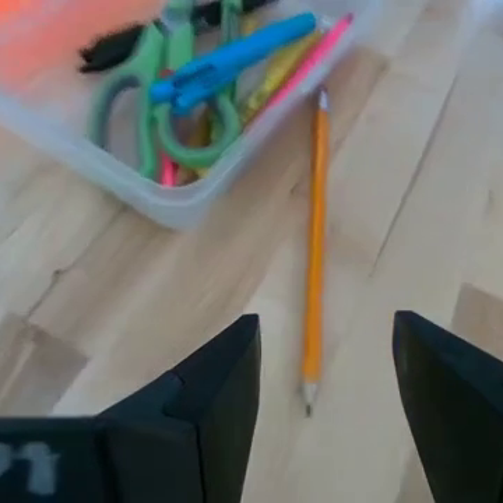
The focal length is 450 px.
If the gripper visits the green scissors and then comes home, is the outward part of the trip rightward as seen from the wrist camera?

No

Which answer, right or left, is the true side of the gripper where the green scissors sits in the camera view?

Left

